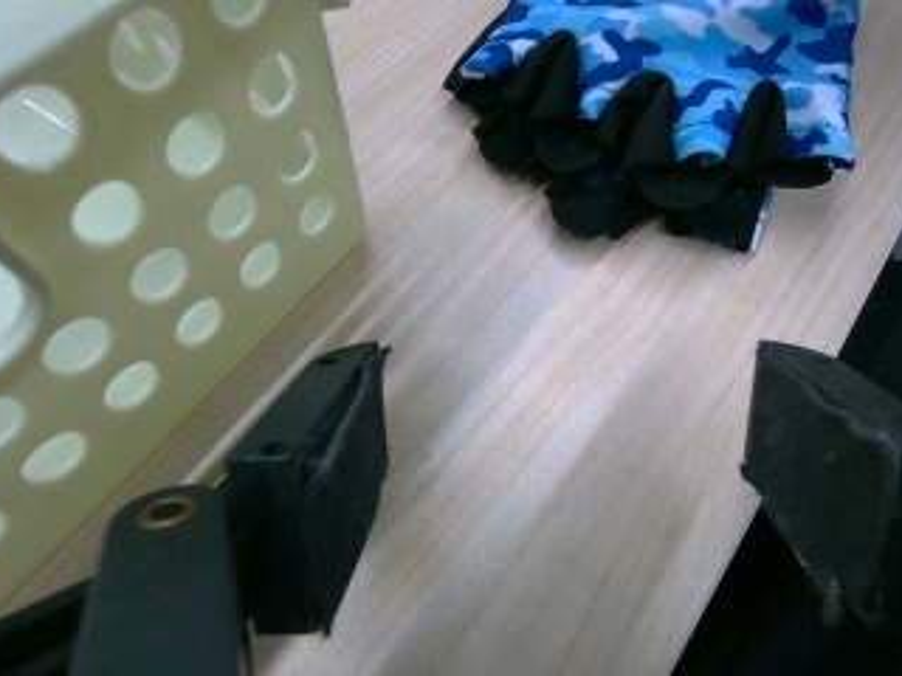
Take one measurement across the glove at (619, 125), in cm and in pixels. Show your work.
True size ≈ 8.8 cm
Endpoints: (477, 125), (847, 125)
Size in pixels = 847 - 477 = 370 px
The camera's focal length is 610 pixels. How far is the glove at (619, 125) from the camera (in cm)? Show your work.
Depth = focal length · true size / size in pixels = 610 · 8.8 / 370 = 14.5 cm
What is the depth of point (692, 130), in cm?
14.1
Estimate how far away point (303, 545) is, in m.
0.06
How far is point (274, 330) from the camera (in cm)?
13.3
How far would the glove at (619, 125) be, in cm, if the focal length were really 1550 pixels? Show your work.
Depth = focal length · true size / size in pixels = 1550 · 8.8 / 370 = 36.9 cm
